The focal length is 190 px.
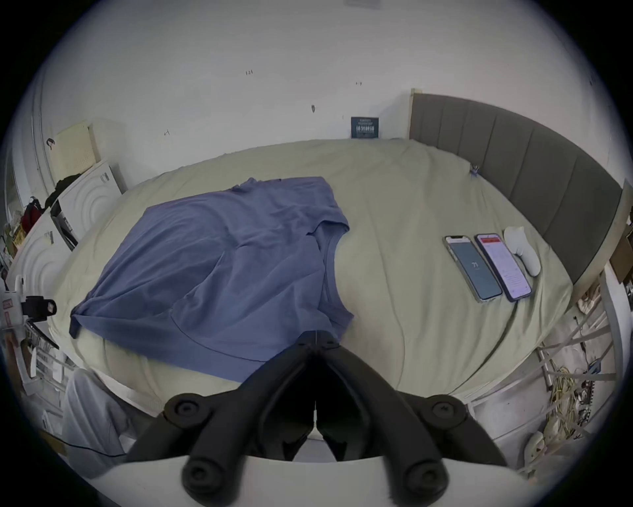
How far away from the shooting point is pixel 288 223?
1.090 ft

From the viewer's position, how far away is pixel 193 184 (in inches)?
23.18

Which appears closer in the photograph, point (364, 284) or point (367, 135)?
point (364, 284)

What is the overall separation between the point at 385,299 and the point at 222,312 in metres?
0.219

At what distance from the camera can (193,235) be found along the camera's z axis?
0.345 metres

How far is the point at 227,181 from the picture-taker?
0.546 m

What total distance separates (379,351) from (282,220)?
270 mm

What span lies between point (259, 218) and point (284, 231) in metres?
0.080

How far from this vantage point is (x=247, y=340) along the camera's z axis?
195 millimetres

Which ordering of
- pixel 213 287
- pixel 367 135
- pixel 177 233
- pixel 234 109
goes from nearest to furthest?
1. pixel 213 287
2. pixel 177 233
3. pixel 234 109
4. pixel 367 135

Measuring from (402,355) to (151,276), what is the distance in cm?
42.1

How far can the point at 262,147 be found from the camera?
0.883 metres

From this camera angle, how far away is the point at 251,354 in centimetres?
18.3

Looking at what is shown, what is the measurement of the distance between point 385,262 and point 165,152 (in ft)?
4.925

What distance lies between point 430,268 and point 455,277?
0.154ft

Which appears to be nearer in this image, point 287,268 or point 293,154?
point 287,268

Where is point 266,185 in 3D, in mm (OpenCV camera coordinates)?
(-132, -178, 457)

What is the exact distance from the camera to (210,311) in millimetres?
224

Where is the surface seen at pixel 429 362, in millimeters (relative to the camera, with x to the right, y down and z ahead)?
(131, 126, 167)

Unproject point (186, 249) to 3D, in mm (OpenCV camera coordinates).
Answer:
(-251, -8, 306)

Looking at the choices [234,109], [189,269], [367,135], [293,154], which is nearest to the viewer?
[189,269]

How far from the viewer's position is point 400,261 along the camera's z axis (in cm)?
27.4

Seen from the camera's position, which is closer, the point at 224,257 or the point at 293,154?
the point at 224,257
